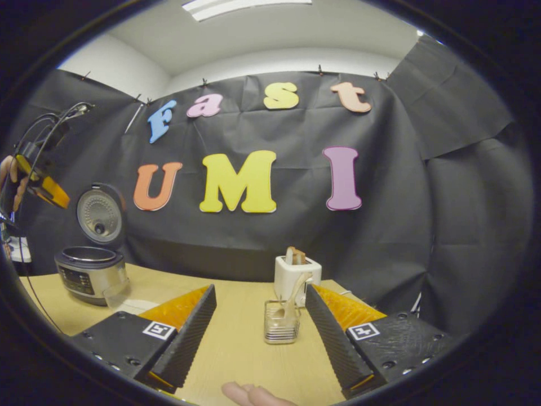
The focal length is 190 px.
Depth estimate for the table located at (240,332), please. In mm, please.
331
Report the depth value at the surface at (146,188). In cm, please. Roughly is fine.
90
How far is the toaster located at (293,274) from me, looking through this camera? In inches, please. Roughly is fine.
19
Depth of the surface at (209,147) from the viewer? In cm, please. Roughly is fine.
90
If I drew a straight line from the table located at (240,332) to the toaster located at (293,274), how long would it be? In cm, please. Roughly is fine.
24
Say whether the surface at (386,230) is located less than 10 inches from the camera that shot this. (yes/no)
No
